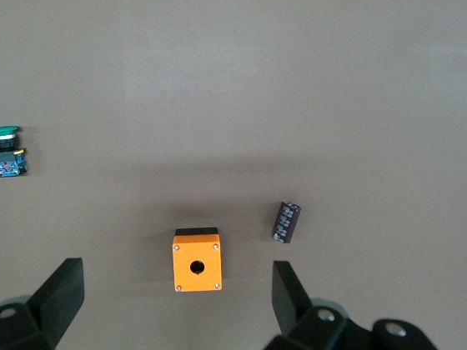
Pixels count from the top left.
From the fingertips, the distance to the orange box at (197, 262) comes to 35.3 cm.
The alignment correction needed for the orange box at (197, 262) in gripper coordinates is 0.6 cm right and 15.1 cm down.
